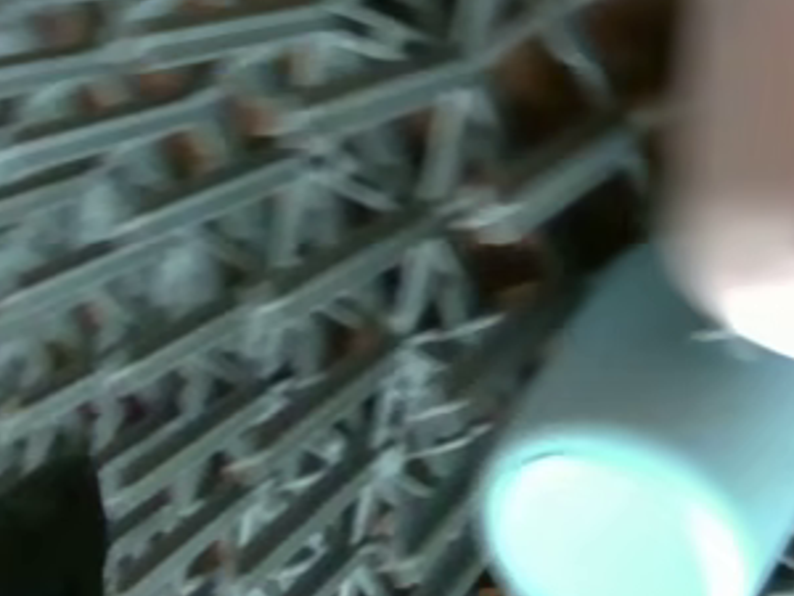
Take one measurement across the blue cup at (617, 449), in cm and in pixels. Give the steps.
Physical span ≈ 5.8 cm
Opposite edges: (525, 395), (784, 548)
Apparent span = √((784 − 525)² + (548 − 395)²) = 301 px
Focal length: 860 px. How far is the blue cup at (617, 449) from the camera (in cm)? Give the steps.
Distance from the camera = focal length × physical span ÷ apparent span = 860 × 5.8 ÷ 301 = 16.6 cm
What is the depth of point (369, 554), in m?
0.350
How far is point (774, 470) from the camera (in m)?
0.165
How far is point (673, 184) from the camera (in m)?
0.236
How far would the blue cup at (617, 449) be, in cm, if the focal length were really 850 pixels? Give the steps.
Distance from the camera = focal length × physical span ÷ apparent span = 850 × 5.8 ÷ 301 = 16.4 cm
